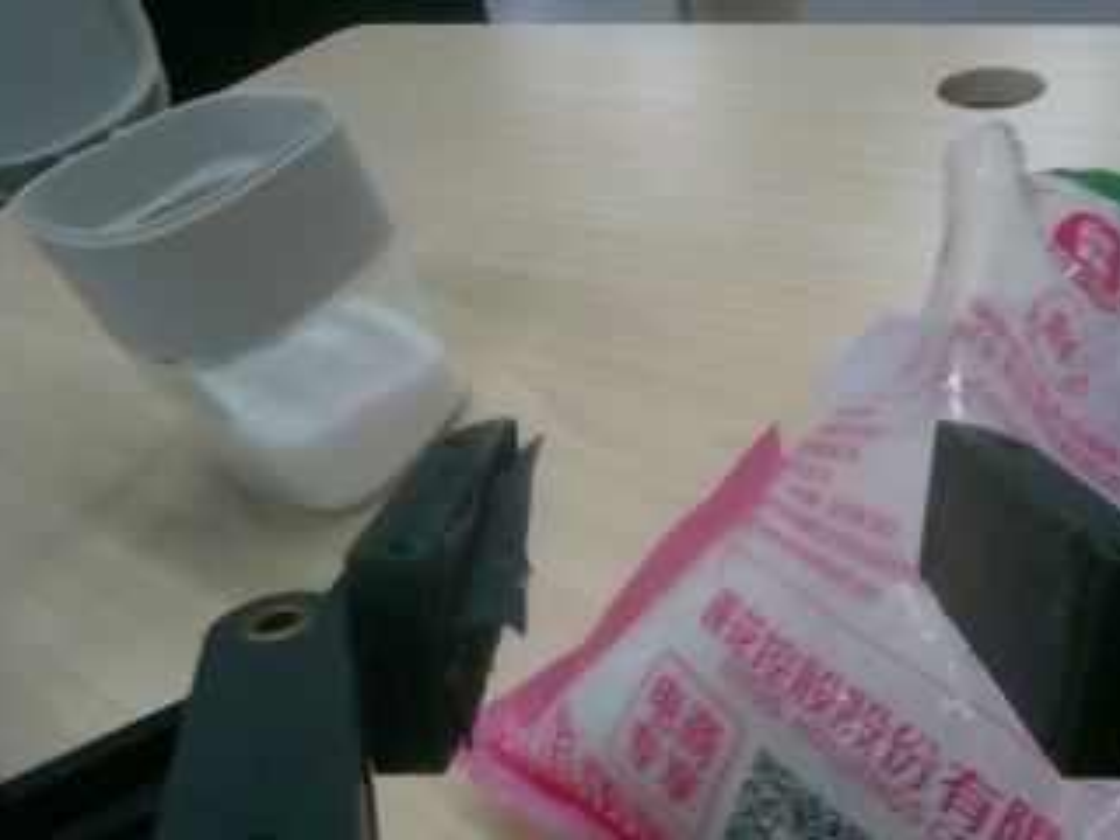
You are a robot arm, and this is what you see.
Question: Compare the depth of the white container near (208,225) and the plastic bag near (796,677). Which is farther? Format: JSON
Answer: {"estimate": "white container"}

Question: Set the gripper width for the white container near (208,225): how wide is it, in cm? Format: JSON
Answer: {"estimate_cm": 7.5}

